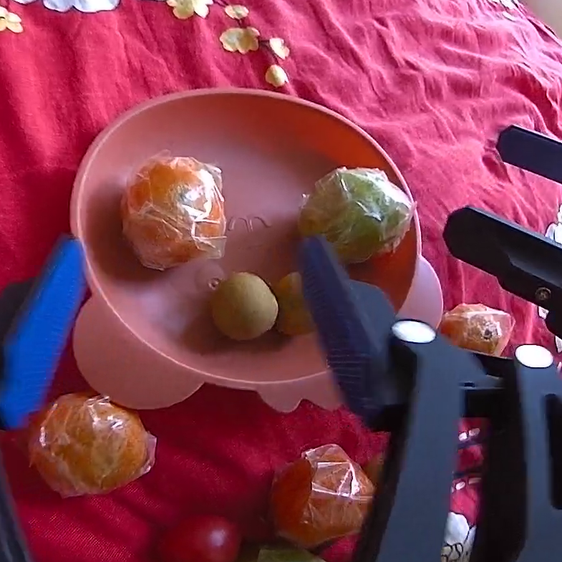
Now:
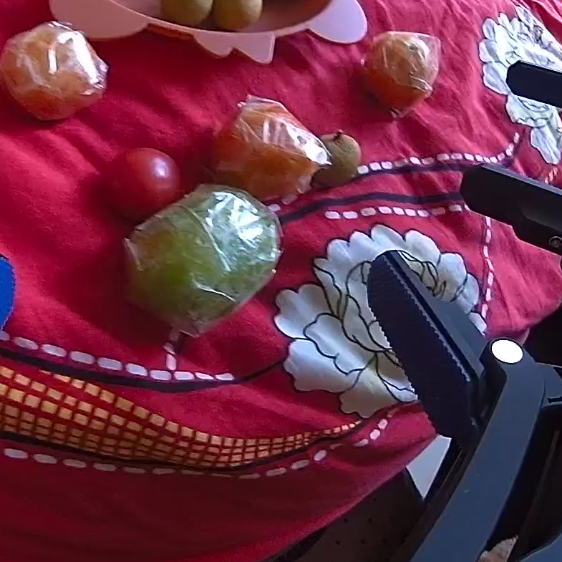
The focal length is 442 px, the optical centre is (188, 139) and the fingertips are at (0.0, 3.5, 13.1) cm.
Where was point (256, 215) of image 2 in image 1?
out of view
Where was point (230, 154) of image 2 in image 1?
[293, 527]
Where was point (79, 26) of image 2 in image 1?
[119, 399]
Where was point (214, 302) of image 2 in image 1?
out of view
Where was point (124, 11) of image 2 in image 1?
[173, 367]
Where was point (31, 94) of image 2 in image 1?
[75, 497]
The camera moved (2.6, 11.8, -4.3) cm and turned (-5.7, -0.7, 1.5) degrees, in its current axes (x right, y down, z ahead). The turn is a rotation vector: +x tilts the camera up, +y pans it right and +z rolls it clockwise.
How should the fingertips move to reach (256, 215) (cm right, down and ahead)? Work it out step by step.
Match in image 1: out of view, so can't triangulate
Depth ≈ 14.7 cm
Right of the camera = (x - centre x) * depth / focal length = (256 - 188) * 14.7 / 442 = 2.3 cm
Down from the camera = (y - centre y) * depth / focal length = (215 - 139) * 14.7 / 442 = 2.5 cm
Offset = (right, down, depth) - fingertips = (2.3, 2.5, 14.7) - (0.0, 3.5, 13.1) = (2.3, -1.0, 1.6) cm
Between the fingers? no
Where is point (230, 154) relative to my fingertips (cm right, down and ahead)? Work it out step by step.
Match in image 1: (293, 527)
Lens distortion: too large to triangulate
Depth ≈ 16.1 cm
Right of the camera = (x - centre x) * depth / focal length = (230 - 188) * 16.1 / 442 = 1.5 cm
Down from the camera = (y - centre y) * depth / focal length = (154 - 139) * 16.1 / 442 = 0.5 cm
Offset = (right, down, depth) - fingertips = (1.5, 0.5, 16.1) - (0.0, 3.5, 13.1) = (1.5, -3.0, 3.0) cm
Between the fingers? no
